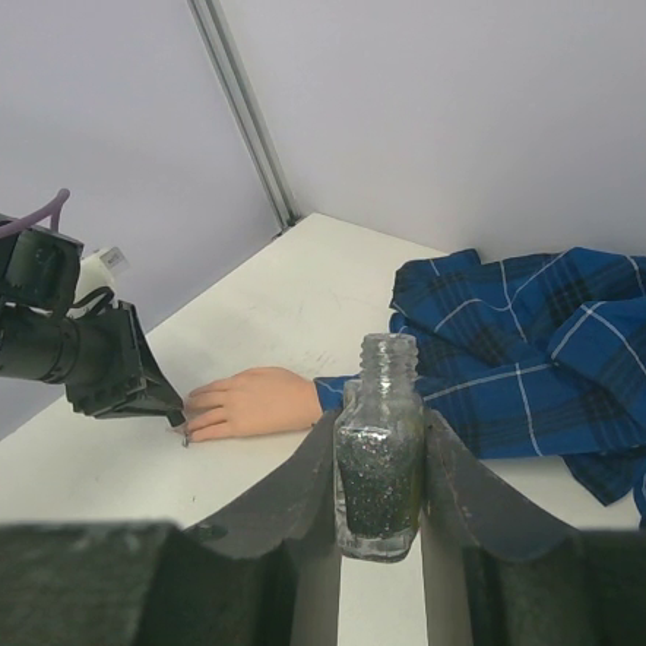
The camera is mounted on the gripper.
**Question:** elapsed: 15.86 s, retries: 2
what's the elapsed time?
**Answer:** Elapsed time is 15.86 s.

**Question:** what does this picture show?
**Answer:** A gripper holds an open bottle of glittery polish near a fake-looking hand in a blue plaid sleeve, while another robot gripper reaches toward the fingers.

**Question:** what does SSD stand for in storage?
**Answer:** Solid-state drive

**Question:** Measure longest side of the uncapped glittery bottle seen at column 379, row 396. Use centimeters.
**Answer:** Roughly 4.7 cm at its longest.

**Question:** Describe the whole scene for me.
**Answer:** A gripper in the foreground is holding a small open glass bottle with dark glittery contents over a white table. Behind it, a mannequin-like hand lies palm down, with a blue plaid sleeve or shirt bunched up to its right. A second dark robot gripper reaches in from the left with its tip near the fingers, and plain pale walls are behind the table.

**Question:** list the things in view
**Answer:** Two robot grippers, a small glittery glass bottle, a hand, blue plaid fabric, a white table and pale walls.

